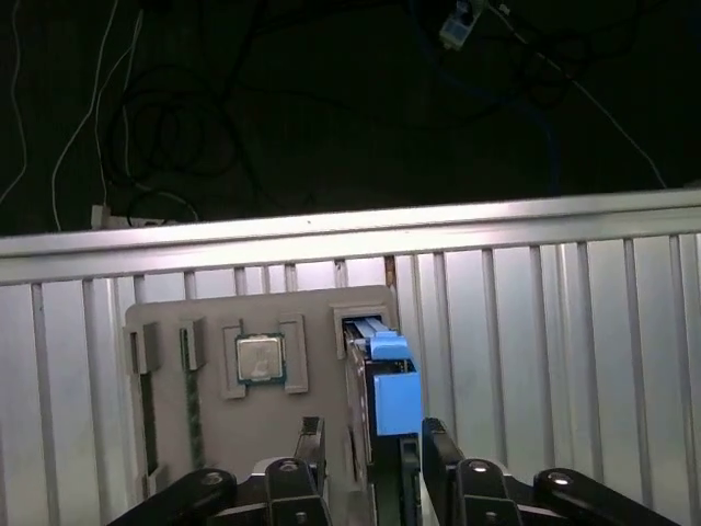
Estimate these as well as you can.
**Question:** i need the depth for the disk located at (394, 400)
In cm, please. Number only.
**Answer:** 18.7

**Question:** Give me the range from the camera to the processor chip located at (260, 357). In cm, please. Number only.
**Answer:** 32.3

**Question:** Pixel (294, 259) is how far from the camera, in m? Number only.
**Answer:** 0.345

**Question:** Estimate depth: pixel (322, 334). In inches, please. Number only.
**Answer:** 13.2

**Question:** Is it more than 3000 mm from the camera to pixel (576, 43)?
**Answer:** No

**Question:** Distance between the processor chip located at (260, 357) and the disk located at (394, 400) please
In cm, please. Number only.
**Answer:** 16.2

